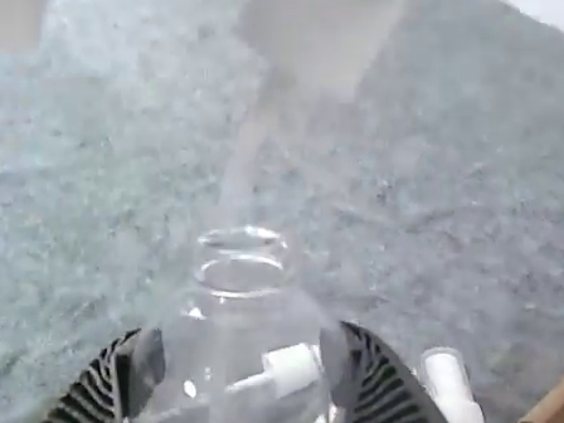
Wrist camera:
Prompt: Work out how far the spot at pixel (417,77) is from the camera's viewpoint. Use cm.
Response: 46.0 cm

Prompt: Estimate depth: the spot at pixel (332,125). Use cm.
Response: 41.4 cm

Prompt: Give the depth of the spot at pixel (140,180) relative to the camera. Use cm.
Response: 35.1 cm

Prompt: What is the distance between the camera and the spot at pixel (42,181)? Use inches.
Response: 13.5 in

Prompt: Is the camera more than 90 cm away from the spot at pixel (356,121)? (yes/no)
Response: no

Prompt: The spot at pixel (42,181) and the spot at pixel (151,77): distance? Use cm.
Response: 12.2 cm

